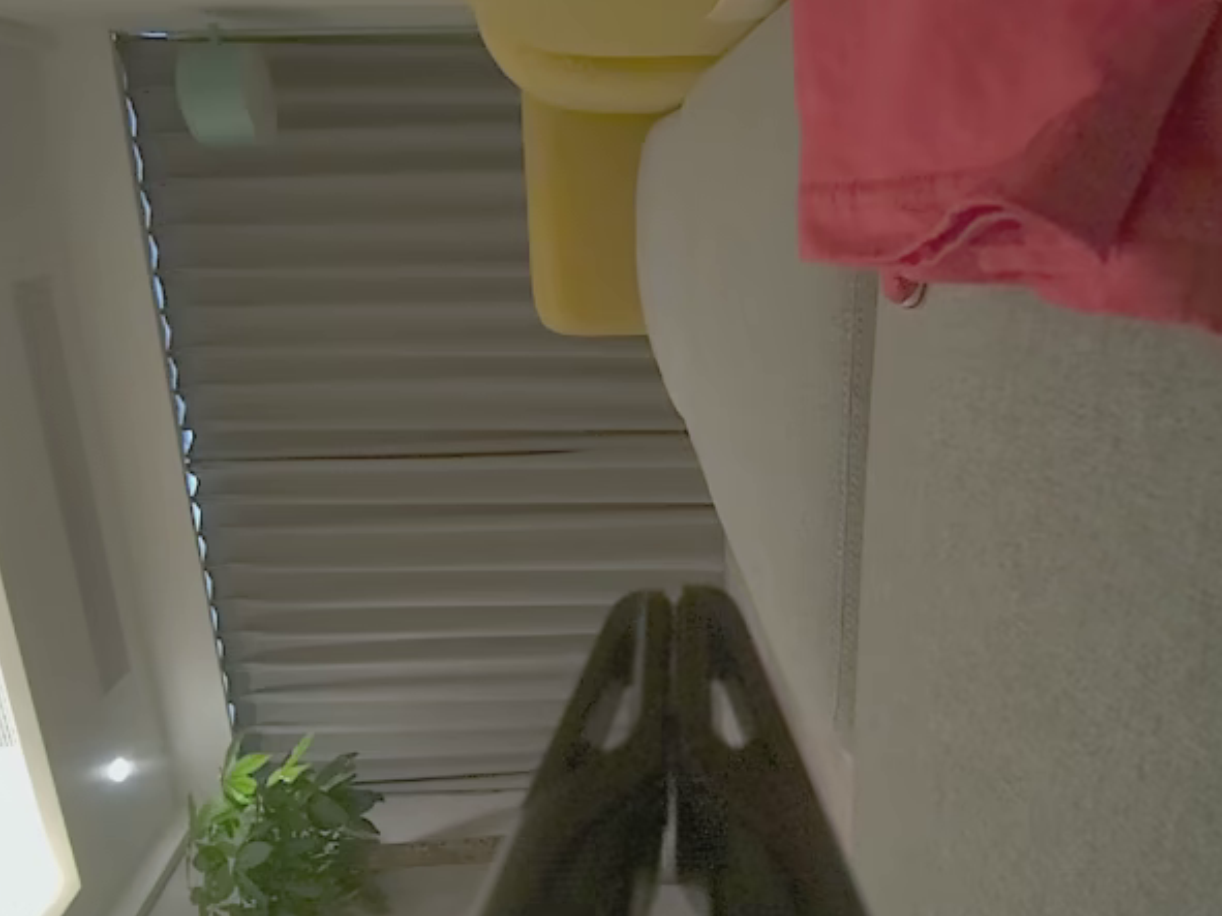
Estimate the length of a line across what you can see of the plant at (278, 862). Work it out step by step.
Physical span ≈ 59.9 cm
Endpoints: (192, 865), (369, 859)
Span in pixels = √((369 − 192)² + (865 − 859)²) = 177 px
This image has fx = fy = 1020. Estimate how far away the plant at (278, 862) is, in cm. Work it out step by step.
Distance = focal length × physical span ÷ span in pixels = 1020 × 59.9 ÷ 177 = 345.2 cm
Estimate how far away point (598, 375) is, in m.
3.922
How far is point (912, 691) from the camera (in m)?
0.349
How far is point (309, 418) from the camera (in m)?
3.921
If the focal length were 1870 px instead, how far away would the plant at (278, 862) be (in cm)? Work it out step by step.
Distance = focal length × physical span ÷ span in pixels = 1870 × 59.9 ÷ 177 = 632.8 cm
